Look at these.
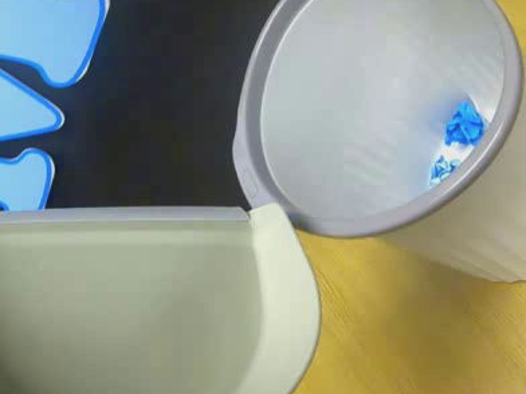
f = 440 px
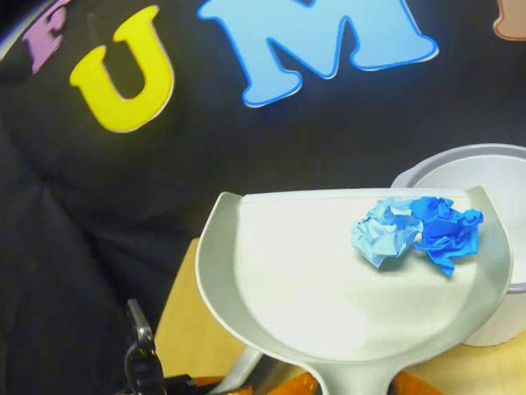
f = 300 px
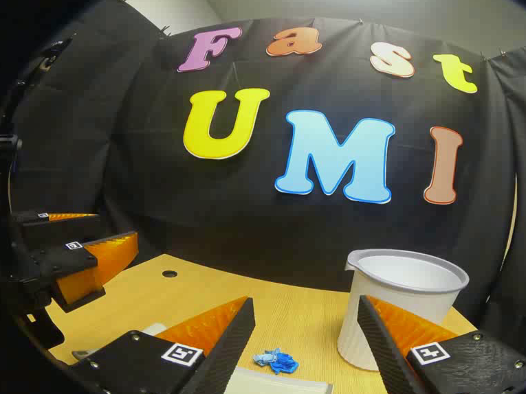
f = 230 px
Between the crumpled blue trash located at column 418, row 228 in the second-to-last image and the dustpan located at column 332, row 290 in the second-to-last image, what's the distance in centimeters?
6.6
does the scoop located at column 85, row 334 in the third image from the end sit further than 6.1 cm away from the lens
Yes.
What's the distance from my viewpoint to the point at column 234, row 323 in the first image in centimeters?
17.2
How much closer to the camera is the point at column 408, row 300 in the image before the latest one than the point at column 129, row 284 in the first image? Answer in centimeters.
2.6
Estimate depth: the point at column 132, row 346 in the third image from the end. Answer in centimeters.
15.1
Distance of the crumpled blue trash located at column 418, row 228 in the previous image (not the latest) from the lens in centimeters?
15.4
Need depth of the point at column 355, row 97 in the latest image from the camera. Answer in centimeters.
56.3
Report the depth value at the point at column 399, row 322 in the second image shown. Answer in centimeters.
13.3
